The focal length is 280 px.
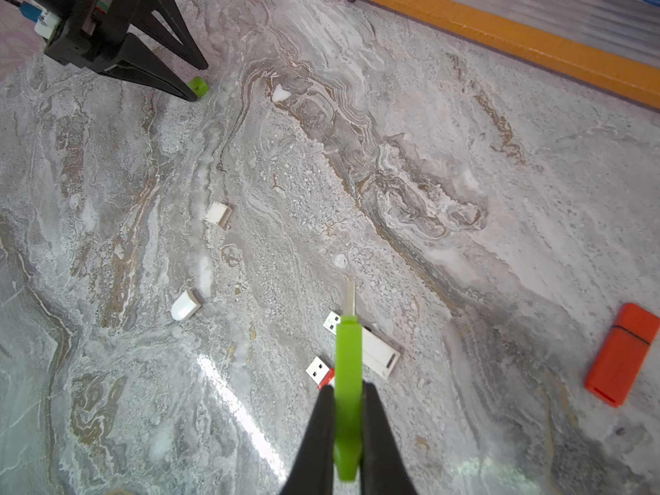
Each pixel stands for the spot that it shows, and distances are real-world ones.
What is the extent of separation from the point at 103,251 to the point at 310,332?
21.5cm

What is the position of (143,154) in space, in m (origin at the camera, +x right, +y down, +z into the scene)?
(-0.191, -0.090, 0.296)

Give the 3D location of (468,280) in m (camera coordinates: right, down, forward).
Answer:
(0.095, 0.021, 0.186)

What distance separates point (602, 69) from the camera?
18.4cm

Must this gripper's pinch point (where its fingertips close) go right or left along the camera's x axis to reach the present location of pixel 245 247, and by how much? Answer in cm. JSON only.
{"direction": "left", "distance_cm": 7.5}

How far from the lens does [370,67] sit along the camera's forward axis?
0.861 ft

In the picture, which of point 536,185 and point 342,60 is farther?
point 342,60

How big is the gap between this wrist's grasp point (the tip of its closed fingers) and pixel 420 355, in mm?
101

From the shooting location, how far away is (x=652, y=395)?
14.5cm

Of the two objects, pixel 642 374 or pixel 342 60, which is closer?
pixel 642 374

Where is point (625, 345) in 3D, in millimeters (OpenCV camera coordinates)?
(167, 52, 148)

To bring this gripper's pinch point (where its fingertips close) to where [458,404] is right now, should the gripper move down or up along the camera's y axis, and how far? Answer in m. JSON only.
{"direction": "down", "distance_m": 0.040}

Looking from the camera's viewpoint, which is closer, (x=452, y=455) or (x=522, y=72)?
(x=452, y=455)

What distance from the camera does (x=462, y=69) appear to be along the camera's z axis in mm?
238

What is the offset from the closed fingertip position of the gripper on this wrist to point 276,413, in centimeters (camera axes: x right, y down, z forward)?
(-4.1, 5.5, 9.4)

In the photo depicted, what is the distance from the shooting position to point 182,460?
196 millimetres

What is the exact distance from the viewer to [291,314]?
208 mm

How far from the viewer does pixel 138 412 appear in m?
0.214

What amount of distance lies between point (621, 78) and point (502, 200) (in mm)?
110

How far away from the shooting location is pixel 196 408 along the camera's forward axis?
204 mm

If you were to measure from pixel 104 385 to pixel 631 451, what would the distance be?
0.347 meters

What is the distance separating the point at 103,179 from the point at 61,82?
0.612 feet

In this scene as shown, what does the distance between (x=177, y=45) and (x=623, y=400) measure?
17.09 inches

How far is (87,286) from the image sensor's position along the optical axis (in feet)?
0.855

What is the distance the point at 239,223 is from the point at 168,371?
118mm

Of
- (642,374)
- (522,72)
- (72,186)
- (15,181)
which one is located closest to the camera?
(642,374)

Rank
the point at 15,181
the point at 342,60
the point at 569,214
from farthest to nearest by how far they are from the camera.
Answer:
the point at 15,181 → the point at 342,60 → the point at 569,214
